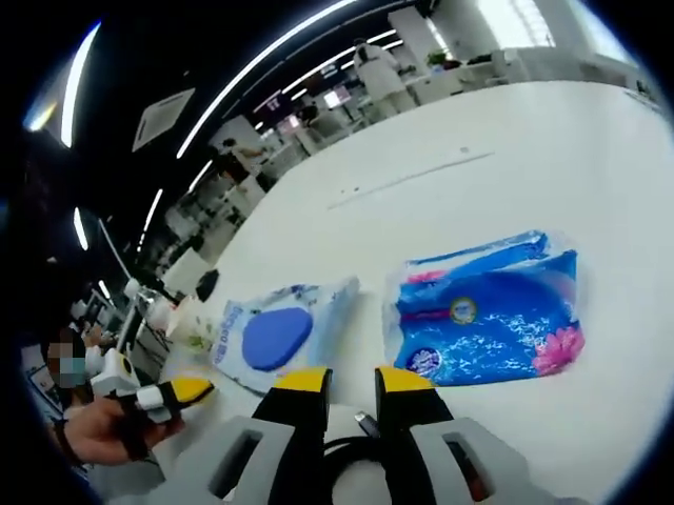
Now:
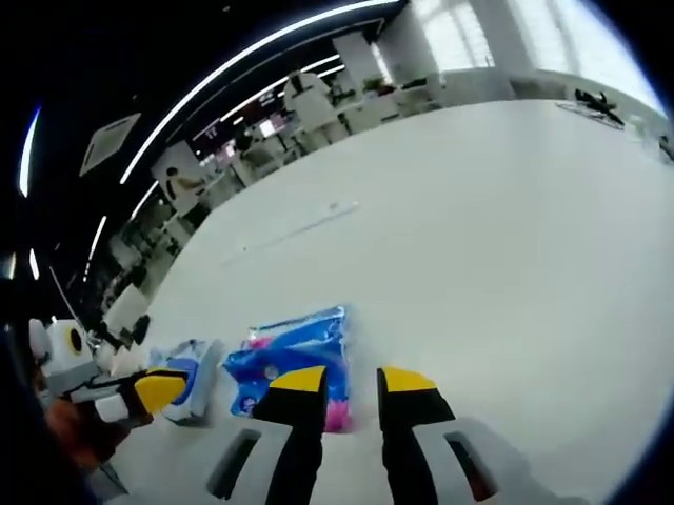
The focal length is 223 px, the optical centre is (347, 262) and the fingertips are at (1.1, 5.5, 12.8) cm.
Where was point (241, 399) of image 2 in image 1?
[411, 352]
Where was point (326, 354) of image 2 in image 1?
[548, 273]
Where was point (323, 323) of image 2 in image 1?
[517, 249]
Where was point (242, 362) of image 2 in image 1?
[430, 295]
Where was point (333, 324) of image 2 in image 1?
[528, 249]
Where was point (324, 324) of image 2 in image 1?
[519, 250]
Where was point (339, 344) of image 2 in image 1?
[569, 260]
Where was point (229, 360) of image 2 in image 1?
[403, 294]
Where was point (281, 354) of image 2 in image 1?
[481, 281]
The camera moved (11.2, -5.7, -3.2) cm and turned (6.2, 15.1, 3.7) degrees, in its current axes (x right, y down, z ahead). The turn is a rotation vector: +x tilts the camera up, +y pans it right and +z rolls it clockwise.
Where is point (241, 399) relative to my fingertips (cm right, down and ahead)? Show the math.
In image 1: (411, 352)
Lens distortion: too large to triangulate
Depth by eye ~ 17.0 cm
Right of the camera ~ -10.3 cm
Down from the camera ~ 13.4 cm
Offset = (right, down, depth) - fingertips = (-10.3, 13.4, 17.0) - (1.1, 5.5, 12.8) = (-11.4, 7.9, 4.2) cm
Would the fingertips close on that exact spot? no
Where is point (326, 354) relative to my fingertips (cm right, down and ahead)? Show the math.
In image 1: (548, 273)
Lens distortion: too large to triangulate
Depth by eye ~ 15.9 cm
Right of the camera ~ -1.5 cm
Down from the camera ~ 7.0 cm
Offset = (right, down, depth) - fingertips = (-1.5, 7.0, 15.9) - (1.1, 5.5, 12.8) = (-2.6, 1.5, 3.1) cm
Would the fingertips close on that exact spot? no
